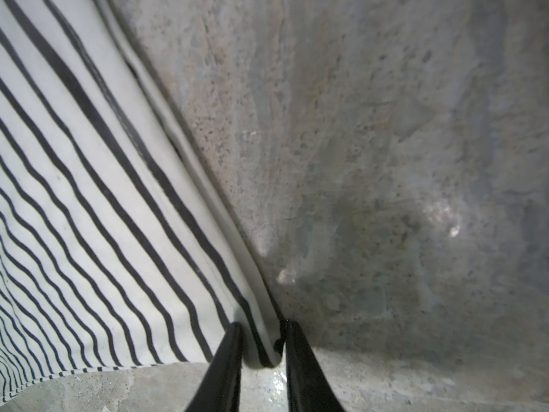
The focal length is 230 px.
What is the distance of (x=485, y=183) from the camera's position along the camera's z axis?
0.062 meters

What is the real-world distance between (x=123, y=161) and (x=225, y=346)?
0.244 feet

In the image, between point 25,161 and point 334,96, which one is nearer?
point 334,96

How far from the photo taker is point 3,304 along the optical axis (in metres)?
0.170

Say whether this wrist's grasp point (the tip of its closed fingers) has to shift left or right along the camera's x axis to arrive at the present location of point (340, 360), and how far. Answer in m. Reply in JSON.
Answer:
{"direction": "right", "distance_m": 0.033}

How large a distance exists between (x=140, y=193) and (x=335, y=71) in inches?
3.18

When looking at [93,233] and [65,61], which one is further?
[93,233]

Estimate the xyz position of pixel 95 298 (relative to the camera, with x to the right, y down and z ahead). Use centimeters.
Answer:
(-10.4, 5.0, 12.9)

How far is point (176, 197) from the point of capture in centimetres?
8.6

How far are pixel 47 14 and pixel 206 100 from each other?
0.209 feet

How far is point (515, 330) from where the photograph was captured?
2.87 inches

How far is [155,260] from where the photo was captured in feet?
0.334

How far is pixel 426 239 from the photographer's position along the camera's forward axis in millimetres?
71

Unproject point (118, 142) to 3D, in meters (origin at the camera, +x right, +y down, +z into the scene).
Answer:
(-0.060, -0.023, 0.084)

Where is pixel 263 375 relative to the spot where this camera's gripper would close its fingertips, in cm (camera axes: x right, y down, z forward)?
(0.1, 2.6, 1.6)

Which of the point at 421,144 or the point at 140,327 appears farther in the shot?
the point at 140,327

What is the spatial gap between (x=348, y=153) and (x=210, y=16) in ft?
0.180

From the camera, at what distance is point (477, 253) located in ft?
0.225

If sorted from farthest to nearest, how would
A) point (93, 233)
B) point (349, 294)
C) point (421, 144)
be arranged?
point (93, 233), point (349, 294), point (421, 144)

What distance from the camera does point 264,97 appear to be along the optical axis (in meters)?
0.069

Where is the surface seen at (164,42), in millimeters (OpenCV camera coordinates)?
(-35, -49, 71)

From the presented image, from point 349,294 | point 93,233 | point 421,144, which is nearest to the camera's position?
point 421,144

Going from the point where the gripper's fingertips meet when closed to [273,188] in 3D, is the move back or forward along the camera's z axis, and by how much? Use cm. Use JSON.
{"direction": "back", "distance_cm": 1.7}

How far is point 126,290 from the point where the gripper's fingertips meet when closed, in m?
0.074

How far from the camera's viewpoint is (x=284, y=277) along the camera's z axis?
0.291 feet

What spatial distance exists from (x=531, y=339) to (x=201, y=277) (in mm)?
109
